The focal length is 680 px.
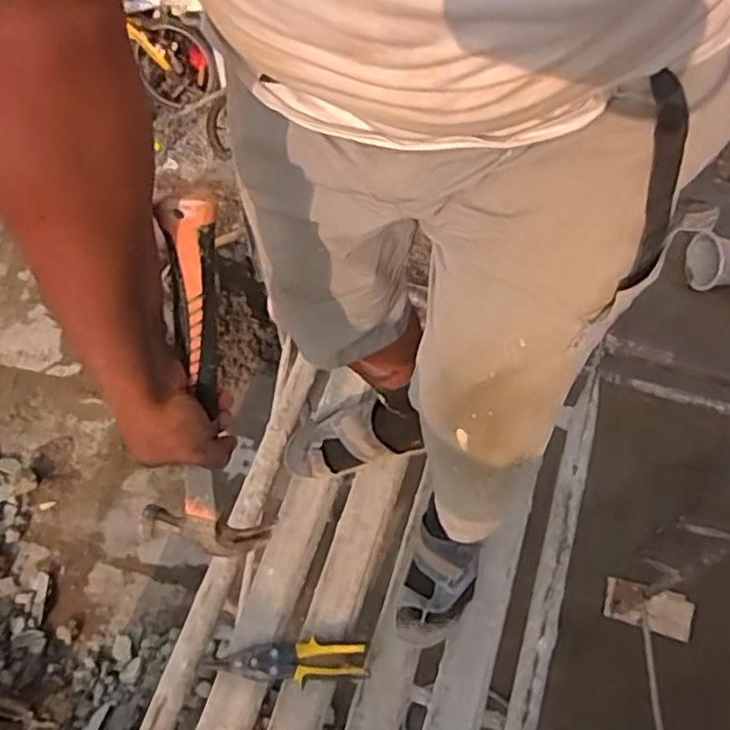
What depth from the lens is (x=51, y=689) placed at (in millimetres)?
2420

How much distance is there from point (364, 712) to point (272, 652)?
151 mm

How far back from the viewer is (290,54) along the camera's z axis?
0.335 metres

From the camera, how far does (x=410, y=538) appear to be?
1.021 meters

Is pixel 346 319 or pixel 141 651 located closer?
pixel 346 319

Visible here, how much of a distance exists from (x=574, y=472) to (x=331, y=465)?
1.255 ft

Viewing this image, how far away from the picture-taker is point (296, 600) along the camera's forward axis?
0.996 m

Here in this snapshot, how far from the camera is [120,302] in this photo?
40.7 cm

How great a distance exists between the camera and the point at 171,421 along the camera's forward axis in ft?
1.525

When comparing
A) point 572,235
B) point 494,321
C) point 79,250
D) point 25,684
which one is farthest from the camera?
point 25,684

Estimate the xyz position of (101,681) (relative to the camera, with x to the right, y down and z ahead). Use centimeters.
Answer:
(-95.4, 114.9, 244.8)

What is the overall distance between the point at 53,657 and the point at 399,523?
81.39 inches

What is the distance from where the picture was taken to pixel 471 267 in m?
0.501

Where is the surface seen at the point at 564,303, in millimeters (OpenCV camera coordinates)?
(138, -42, 466)

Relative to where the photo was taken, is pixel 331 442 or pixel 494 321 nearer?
pixel 494 321

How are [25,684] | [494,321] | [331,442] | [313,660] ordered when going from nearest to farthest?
[494,321], [313,660], [331,442], [25,684]

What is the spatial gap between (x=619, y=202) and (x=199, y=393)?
1.055 feet

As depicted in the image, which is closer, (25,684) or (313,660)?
(313,660)

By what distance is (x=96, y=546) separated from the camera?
2707mm

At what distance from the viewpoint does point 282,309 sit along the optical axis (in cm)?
72.7

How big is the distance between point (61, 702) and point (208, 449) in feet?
7.862

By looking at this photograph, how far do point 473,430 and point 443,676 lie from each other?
1.789 feet

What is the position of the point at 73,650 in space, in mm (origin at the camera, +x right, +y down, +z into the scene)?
(-1080, 1063, 2518)
